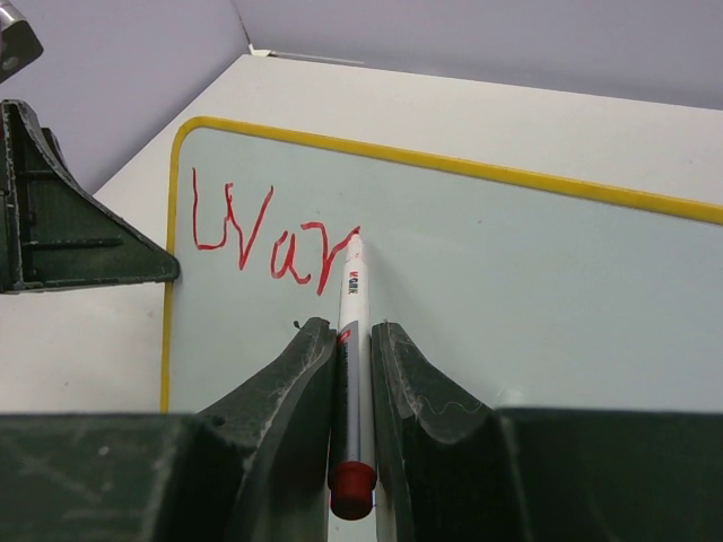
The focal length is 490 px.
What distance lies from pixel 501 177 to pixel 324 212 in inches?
3.44

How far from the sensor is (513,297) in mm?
197

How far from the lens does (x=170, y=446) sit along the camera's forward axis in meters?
0.030

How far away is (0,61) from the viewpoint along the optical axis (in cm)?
22.1

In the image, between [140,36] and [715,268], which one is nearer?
[715,268]

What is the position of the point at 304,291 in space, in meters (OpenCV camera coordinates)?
(-0.029, 0.011, 0.252)

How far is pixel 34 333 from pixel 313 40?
56.8 cm

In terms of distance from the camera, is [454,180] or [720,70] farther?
[720,70]

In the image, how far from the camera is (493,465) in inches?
1.32

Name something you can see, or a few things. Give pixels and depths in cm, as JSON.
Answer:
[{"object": "white marker", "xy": [351, 300], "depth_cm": 15.5}]

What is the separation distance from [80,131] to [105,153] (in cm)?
4.3

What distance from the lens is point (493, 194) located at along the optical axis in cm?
19.6

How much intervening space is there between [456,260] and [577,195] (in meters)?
0.054

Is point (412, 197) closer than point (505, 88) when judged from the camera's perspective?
Yes

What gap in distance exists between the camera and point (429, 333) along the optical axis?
8.62 inches

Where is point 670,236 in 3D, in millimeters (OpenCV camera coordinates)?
(106, -12, 166)

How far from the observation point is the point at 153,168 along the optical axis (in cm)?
65.4

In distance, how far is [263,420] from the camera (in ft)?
0.236
